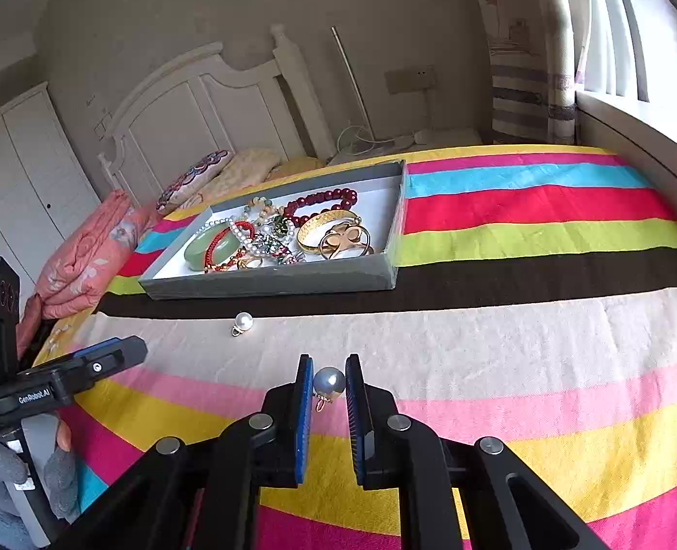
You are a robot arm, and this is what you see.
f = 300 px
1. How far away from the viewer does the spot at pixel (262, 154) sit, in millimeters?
1105 millimeters.
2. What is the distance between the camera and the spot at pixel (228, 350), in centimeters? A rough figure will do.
21 centimeters.
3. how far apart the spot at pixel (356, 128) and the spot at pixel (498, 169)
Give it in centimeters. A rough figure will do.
79 centimeters.
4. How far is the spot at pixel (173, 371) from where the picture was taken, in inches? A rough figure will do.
8 inches.
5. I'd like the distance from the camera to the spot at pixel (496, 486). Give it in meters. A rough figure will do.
0.05 meters.
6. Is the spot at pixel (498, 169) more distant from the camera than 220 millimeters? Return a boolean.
True
